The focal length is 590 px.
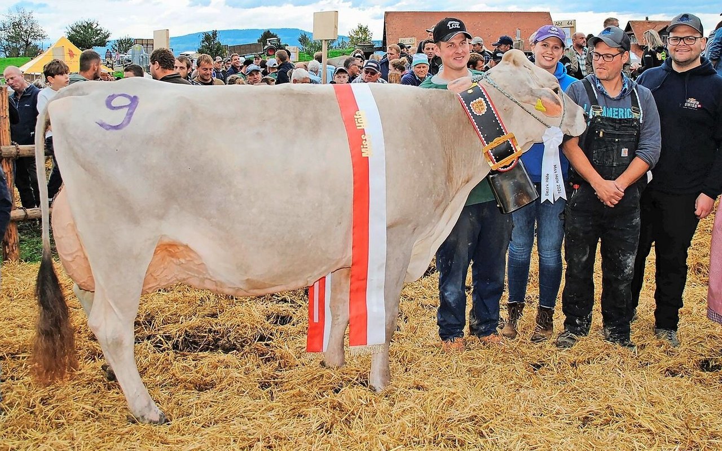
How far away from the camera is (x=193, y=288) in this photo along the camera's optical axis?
17.8ft

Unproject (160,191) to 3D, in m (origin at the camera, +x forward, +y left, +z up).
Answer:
(2.96, 1.01, 0.17)

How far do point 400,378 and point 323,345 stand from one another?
58 centimetres

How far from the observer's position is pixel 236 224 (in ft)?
10.1

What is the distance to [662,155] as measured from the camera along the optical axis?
4246 millimetres

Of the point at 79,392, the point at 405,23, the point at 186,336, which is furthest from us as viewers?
the point at 405,23

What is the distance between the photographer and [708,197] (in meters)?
4.13

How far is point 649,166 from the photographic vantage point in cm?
391

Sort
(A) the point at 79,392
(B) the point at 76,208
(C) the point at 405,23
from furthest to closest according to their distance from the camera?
(C) the point at 405,23 → (A) the point at 79,392 → (B) the point at 76,208

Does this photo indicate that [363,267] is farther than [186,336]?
No

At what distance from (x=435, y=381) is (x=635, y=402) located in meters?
1.19

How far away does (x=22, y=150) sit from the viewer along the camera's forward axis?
6488 mm

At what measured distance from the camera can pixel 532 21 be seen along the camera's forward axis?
41.9m

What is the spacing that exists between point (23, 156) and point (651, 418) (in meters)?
6.52

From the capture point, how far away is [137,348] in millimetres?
4211

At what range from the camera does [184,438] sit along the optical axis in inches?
123

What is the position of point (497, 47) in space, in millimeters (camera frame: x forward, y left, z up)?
(11836, -2750, 3589)

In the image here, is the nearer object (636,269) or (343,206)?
(343,206)

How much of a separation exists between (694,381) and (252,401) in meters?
2.85

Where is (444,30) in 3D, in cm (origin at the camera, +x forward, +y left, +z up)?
(398, -57, 132)

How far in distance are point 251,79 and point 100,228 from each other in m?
8.47

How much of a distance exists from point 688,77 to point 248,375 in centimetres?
370

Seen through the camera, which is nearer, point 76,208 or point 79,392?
point 76,208
